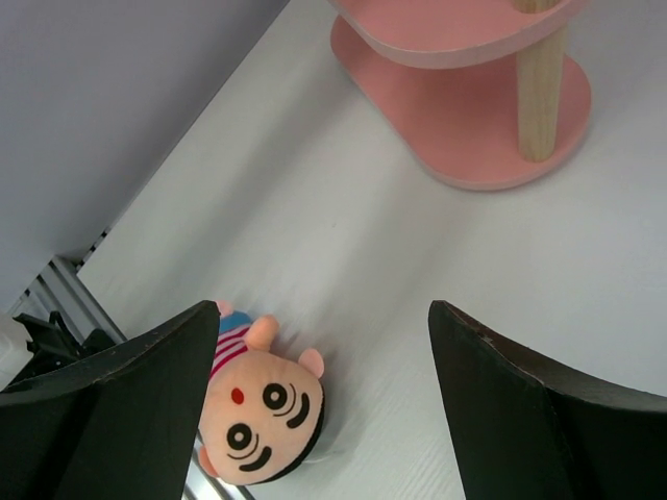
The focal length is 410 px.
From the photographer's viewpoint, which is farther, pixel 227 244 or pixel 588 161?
pixel 227 244

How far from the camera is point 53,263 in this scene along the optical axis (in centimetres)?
67.3

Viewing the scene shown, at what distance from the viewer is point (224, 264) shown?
0.524 m

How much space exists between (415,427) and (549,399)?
12.56 inches

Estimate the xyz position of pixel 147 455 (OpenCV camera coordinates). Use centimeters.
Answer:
(-4.2, 4.5, 9.1)

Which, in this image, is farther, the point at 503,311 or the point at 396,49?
the point at 503,311

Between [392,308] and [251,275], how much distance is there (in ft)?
0.603

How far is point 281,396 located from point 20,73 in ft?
1.831

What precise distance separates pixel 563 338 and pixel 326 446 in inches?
9.15

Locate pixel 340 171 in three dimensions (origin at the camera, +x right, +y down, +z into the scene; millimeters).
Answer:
(8, -102, 506)

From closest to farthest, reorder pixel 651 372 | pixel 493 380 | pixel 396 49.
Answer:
pixel 493 380
pixel 396 49
pixel 651 372

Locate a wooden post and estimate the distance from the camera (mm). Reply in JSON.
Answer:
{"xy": [540, 94], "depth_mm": 306}

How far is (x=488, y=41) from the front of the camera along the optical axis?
0.249 m

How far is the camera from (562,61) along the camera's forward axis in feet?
0.942

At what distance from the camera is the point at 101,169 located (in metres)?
0.669

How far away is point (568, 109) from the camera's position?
0.387 m

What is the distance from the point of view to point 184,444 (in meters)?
0.114

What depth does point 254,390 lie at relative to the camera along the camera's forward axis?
1.117 feet
